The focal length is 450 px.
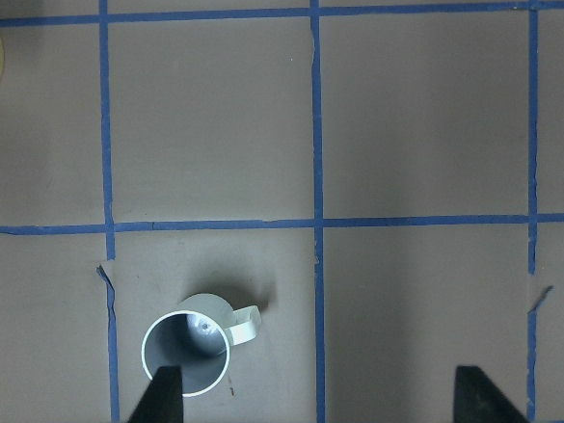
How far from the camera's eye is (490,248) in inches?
19.94

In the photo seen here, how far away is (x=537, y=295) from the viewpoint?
0.51 metres

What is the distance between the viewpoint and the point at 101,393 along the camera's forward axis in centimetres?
52.1

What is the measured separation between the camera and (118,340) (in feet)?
1.70

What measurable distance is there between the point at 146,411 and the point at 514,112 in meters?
0.51

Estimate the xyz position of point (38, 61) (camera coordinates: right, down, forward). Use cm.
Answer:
(-28.0, -17.3, 51.2)

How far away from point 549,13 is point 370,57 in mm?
204

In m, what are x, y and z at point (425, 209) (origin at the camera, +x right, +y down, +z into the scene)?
(0.163, -0.002, 0.507)

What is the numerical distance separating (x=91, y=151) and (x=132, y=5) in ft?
0.57

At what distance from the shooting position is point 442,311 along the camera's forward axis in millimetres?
509

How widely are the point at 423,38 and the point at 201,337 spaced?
424 mm

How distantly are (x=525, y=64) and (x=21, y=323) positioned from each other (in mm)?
649

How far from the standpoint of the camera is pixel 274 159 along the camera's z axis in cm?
51.0

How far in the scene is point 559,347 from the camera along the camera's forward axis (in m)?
0.51

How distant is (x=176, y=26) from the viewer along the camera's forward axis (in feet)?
1.67

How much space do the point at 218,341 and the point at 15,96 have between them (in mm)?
366

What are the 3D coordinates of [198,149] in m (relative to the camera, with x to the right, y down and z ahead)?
(-0.096, -0.070, 0.511)

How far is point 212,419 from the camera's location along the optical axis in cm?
51.9
